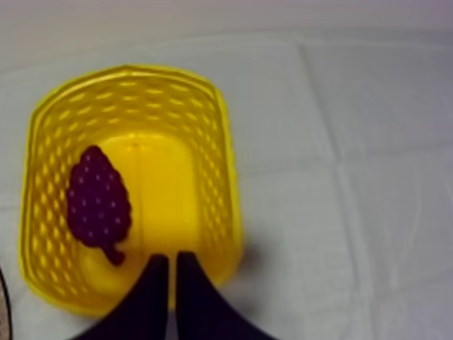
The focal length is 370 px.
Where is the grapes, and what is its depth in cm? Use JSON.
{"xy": [98, 200], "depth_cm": 34.2}
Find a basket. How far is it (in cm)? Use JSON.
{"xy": [227, 162], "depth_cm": 29.9}
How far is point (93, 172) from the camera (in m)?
0.356
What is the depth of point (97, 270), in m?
0.367
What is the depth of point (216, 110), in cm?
33.4
